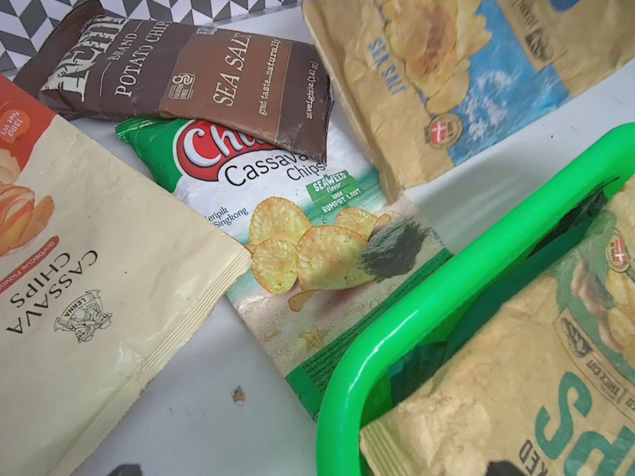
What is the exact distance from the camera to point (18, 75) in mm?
301

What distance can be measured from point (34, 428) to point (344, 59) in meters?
0.333

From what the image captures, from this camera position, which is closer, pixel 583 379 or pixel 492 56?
pixel 583 379

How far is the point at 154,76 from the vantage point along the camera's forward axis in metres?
0.306

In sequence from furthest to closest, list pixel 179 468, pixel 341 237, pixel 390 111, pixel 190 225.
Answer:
pixel 390 111, pixel 341 237, pixel 190 225, pixel 179 468

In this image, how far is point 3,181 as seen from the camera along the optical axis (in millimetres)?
238

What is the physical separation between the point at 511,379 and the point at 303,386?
119 mm

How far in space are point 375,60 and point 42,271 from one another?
0.294 metres

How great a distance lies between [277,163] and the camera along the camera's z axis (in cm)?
30.0

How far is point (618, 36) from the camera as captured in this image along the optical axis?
0.833ft

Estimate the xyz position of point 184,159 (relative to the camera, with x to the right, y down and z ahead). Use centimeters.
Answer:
(-10.3, -5.6, 27.5)

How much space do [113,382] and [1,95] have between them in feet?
0.764

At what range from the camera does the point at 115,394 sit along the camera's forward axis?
191 millimetres

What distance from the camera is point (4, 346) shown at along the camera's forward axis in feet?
0.615

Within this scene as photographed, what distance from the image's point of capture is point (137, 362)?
0.657 feet

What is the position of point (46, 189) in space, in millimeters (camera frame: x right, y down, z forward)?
(-190, -31, 239)

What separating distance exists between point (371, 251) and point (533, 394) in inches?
5.26

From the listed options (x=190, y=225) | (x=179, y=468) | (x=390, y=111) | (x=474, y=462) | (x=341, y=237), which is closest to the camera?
(x=474, y=462)

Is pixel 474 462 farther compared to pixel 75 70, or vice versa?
pixel 75 70

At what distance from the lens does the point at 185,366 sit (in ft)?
0.758

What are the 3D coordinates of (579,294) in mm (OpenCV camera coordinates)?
(163, 34, 234)

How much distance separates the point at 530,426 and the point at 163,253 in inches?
9.08

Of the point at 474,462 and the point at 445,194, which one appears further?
the point at 445,194
